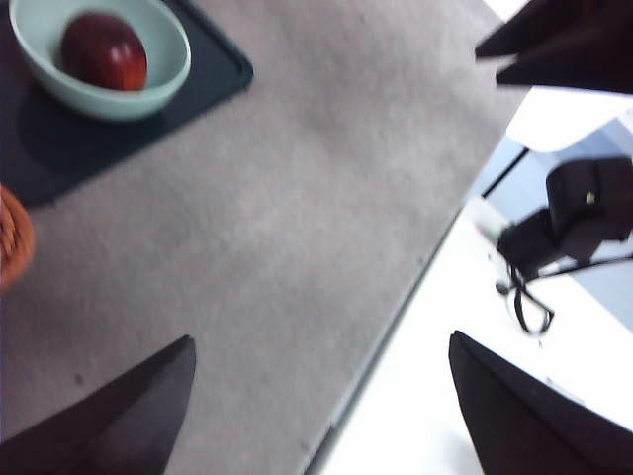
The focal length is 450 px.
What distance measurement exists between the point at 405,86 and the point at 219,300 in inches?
15.95

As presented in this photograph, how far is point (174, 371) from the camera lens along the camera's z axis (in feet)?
0.349

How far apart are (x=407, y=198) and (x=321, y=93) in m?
0.155

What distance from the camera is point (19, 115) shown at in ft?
1.098

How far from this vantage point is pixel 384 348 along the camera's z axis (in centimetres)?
39.9

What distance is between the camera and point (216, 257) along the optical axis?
0.361 metres

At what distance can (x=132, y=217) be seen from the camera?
0.343 meters

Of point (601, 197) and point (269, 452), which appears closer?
point (269, 452)

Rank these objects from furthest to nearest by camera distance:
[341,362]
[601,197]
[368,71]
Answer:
[368,71] → [601,197] → [341,362]

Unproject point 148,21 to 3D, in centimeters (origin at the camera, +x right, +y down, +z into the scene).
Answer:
(-14.9, -18.4, 38.4)

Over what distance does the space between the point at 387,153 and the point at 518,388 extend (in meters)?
0.453

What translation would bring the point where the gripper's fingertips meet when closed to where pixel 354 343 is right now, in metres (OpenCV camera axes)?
(0.025, 0.061, 0.263)

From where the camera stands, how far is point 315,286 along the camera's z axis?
0.393 meters

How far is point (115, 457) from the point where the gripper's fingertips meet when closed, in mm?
57

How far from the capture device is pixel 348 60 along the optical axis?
0.566m

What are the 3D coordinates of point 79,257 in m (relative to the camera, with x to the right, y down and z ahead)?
(-0.169, 0.014, 0.312)

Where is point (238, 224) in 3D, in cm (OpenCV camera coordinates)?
(-7.3, -1.2, 38.5)

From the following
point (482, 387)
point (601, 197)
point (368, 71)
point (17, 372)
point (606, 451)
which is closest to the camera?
point (606, 451)

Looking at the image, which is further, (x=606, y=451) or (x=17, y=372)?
(x=17, y=372)

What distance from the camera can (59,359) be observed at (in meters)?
0.280

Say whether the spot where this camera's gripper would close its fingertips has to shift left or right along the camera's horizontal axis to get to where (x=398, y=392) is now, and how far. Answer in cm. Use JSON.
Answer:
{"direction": "right", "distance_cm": 6.2}

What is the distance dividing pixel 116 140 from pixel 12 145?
0.231 feet

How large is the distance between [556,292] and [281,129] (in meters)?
0.384

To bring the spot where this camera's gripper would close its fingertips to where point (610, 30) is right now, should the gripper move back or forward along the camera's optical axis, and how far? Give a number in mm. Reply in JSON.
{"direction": "forward", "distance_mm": 52}

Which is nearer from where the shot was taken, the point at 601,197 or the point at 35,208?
the point at 35,208

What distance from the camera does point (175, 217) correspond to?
14.19 inches

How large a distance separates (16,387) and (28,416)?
18mm
